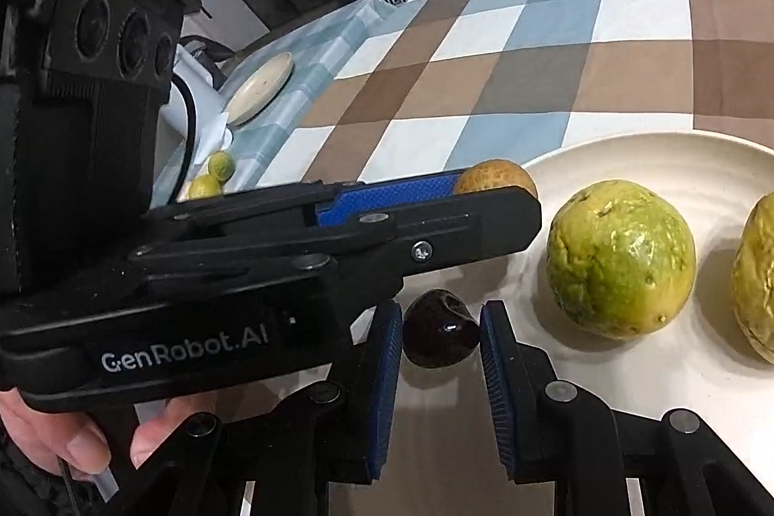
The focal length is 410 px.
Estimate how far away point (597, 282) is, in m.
0.108
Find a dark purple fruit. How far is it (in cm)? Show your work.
Pixel: (439, 332)
Edges: (416, 299), (455, 362)
Span in the image = sqrt((455 - 416)**2 + (362 - 299)**2) = 74 px
Physical span ~ 2.4 cm
Distance = focal length * physical span / span in the image = 410 * 2.4 / 74 = 13.3 cm
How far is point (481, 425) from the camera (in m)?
0.140
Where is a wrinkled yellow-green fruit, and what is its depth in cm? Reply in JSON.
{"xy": [618, 248], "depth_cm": 10.6}
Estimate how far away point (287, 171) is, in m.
0.331
